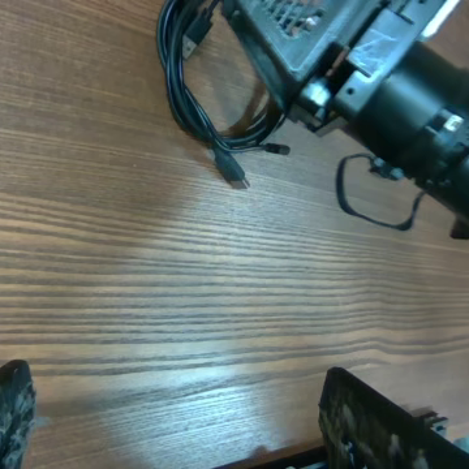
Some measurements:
* **the small plug at (232, 173) separation from fingertips:** 0.253 meters.
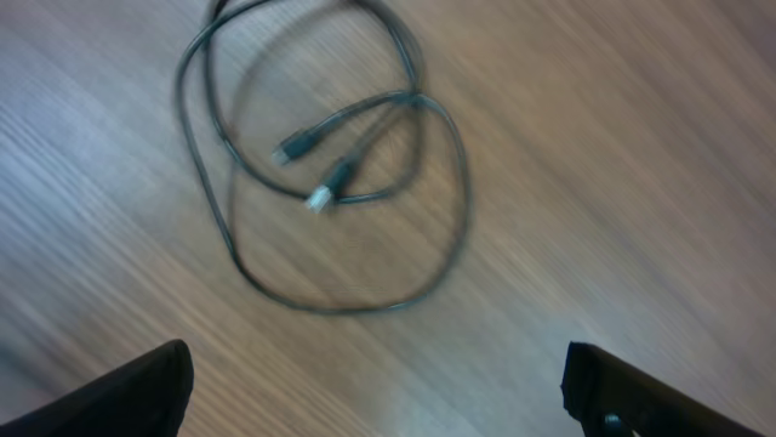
* **the small plug at (297, 145) separation from fingertips:** 0.140 meters.
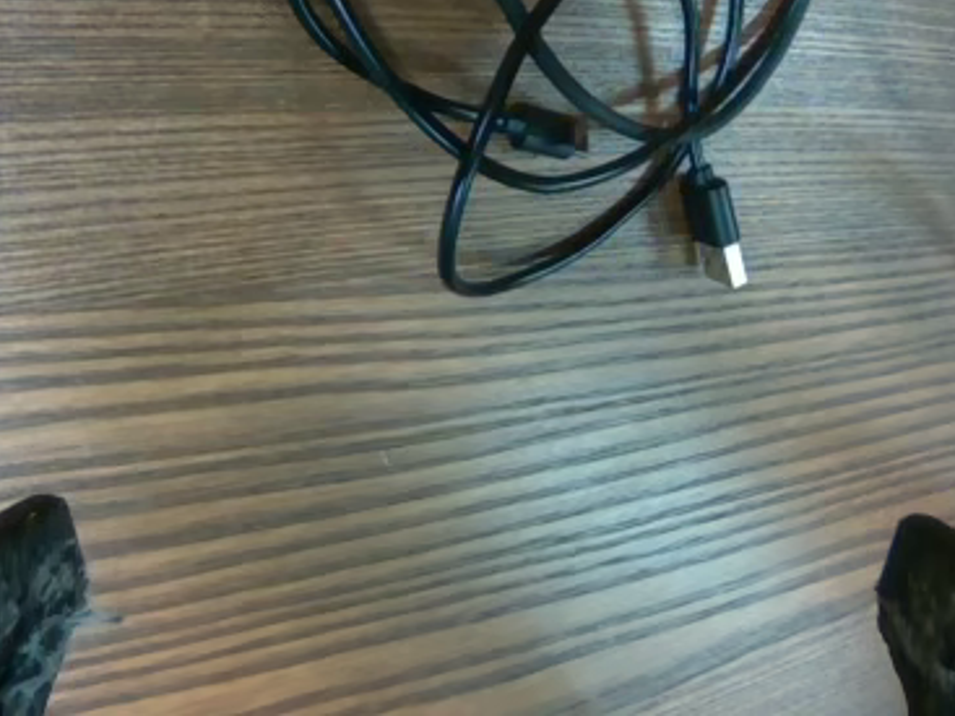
* **the small plug at (709, 206) separation from fingertips:** 0.141 meters.
